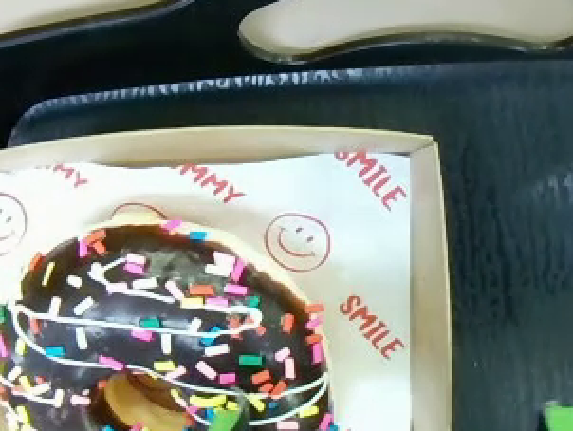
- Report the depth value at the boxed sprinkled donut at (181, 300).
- 156 mm
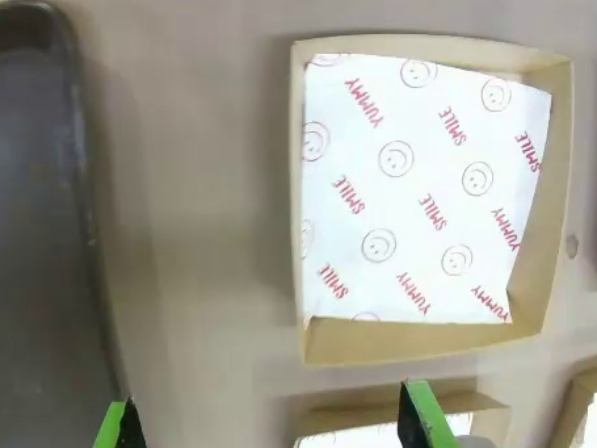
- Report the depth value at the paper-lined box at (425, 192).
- 230 mm
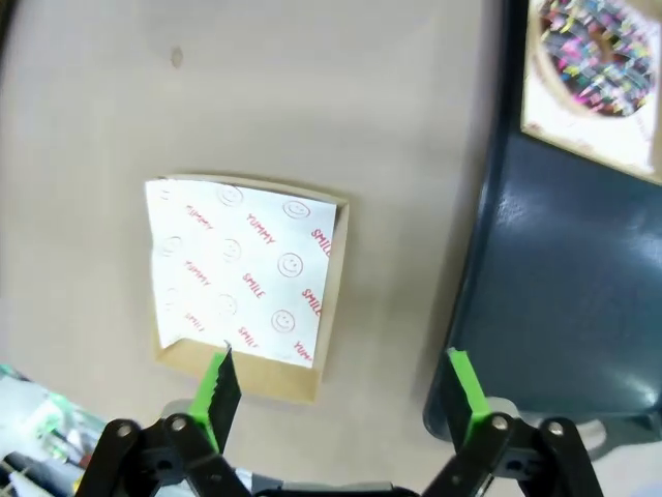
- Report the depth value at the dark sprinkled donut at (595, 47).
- 160 mm
